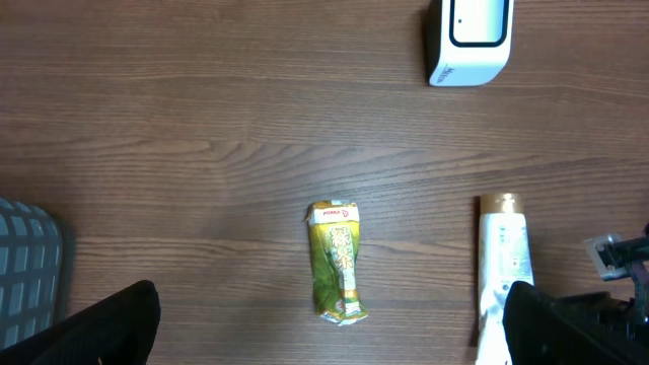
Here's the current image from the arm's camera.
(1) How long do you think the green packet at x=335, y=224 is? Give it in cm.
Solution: Approximately 13.6 cm.
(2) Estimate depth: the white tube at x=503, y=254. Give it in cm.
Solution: Approximately 38.3 cm.
